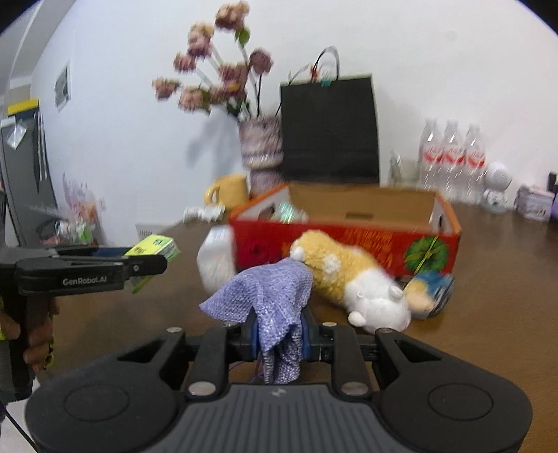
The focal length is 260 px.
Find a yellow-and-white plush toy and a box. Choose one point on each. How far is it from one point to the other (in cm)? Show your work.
Yellow-and-white plush toy: pixel (349, 277), depth ≈ 25.4 cm
Box: pixel (411, 230), depth ≈ 28.4 cm
Difference across the image ≈ 10.2 cm
Depth difference = 28.4 − 25.4 = 3.0 cm
Total distance = √(difference across the image² + depth difference²) = √(10.2² + 3.0²) = 10.6 cm
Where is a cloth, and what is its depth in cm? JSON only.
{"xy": [278, 290], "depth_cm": 12.6}
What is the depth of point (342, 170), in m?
0.627
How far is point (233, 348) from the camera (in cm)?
8.9
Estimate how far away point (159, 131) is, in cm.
95.4
